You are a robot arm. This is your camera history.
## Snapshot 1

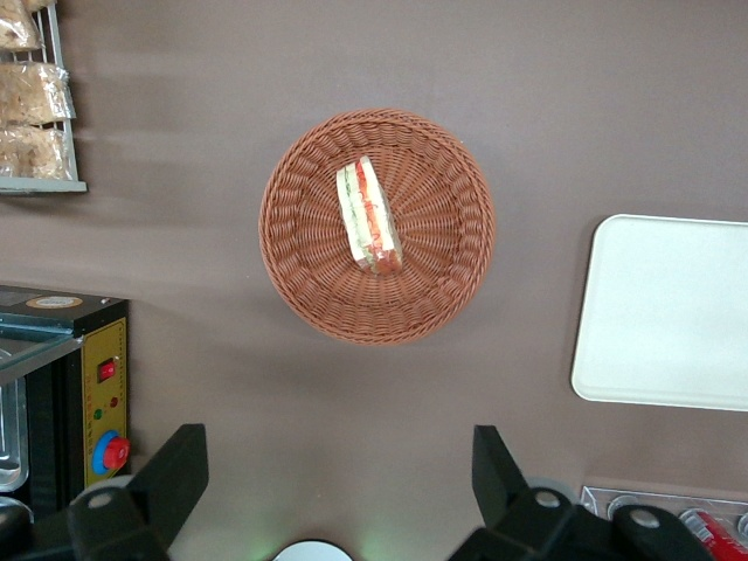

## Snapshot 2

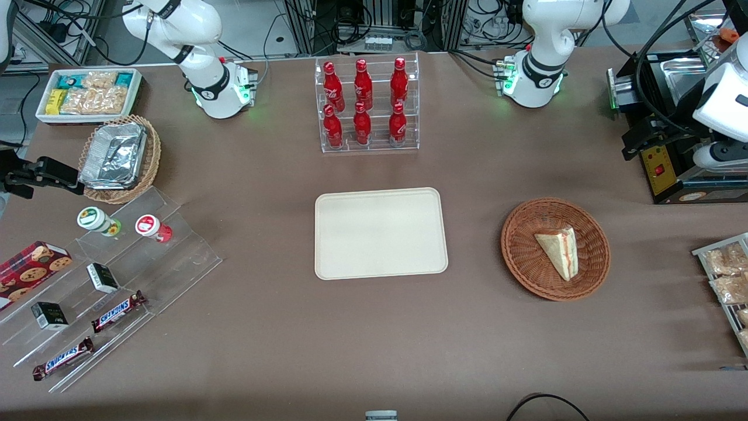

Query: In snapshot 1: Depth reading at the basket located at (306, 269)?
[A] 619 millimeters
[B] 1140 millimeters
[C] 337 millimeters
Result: A
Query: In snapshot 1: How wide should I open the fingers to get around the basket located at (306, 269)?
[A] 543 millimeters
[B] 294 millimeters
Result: B
